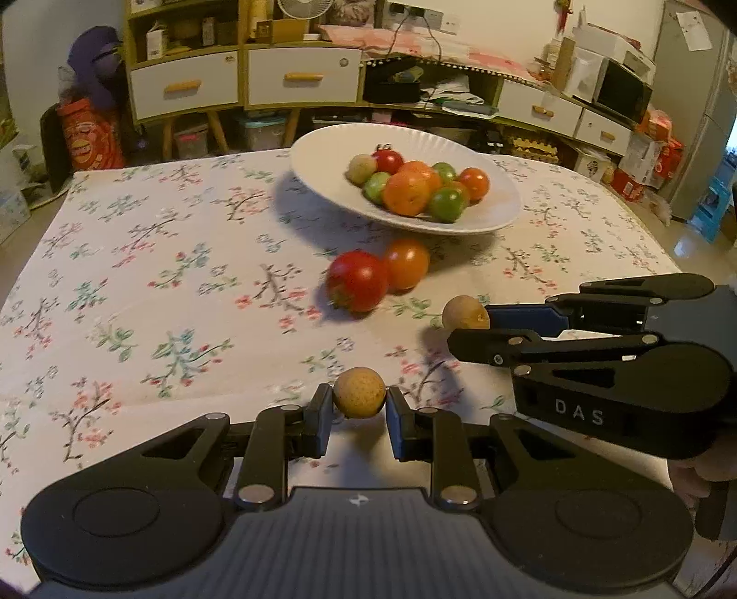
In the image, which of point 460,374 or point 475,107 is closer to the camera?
point 460,374

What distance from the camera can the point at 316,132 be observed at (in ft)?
0.985

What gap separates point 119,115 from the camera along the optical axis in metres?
0.865

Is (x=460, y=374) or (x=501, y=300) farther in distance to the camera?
(x=501, y=300)

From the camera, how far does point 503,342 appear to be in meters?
0.146

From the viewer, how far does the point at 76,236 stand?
0.784 ft

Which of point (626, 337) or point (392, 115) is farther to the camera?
point (392, 115)

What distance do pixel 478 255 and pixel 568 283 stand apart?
0.090m

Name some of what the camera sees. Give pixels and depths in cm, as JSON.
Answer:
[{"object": "counter", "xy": [137, 276], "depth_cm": 21.3}, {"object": "speckled fruit", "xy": [359, 392], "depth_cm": 14.3}]

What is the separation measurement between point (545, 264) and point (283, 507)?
0.954ft

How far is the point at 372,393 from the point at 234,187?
247 mm

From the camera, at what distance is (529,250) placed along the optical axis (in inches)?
11.05

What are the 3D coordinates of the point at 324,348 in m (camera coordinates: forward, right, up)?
(0.197, -0.019, -0.018)

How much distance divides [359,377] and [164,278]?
163mm

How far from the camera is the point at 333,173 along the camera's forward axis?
0.939 feet

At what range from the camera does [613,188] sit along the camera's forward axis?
1405 mm

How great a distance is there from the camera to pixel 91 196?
0.281 metres

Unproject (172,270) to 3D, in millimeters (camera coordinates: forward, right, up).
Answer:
(222, -134, 33)
